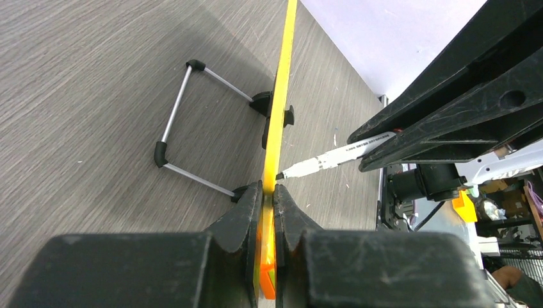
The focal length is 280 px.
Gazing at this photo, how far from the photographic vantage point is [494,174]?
0.44 metres

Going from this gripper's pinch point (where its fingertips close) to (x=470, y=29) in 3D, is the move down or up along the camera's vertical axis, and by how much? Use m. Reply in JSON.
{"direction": "up", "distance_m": 0.082}

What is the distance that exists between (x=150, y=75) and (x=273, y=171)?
0.24 m

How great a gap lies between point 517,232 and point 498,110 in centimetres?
399.1

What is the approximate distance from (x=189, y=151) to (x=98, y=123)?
0.300ft

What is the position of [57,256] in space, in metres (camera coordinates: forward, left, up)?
(0.033, 0.026, -0.012)

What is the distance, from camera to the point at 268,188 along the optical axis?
129 mm

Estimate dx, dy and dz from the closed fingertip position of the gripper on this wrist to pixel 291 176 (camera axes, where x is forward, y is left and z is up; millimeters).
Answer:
(8, -14, 6)

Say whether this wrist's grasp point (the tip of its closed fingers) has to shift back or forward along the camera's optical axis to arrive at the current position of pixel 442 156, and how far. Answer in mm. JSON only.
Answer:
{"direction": "forward", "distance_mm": 29}

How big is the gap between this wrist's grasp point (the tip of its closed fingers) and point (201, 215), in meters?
0.17

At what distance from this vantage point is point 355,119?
24.37 inches

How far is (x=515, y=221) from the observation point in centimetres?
270.7

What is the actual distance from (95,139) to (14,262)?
4.22 inches

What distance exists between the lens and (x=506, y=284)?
260.6 centimetres

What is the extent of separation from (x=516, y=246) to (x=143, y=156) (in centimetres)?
404.4

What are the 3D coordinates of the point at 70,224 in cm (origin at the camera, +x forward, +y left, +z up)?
(21.5, 15.8, -5.4)

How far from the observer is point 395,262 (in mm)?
32

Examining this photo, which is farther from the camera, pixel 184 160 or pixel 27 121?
pixel 184 160

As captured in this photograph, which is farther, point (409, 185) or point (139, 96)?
point (409, 185)

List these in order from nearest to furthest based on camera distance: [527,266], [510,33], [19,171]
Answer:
1. [510,33]
2. [19,171]
3. [527,266]

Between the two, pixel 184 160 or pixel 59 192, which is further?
pixel 184 160

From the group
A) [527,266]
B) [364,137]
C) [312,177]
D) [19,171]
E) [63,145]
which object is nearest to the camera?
[364,137]

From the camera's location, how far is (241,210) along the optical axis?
10.1 centimetres

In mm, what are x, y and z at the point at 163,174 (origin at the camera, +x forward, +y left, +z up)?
(279, 109, -19)

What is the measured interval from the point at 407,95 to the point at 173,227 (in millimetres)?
230

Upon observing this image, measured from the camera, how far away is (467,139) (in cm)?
16.0

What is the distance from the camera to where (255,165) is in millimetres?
366
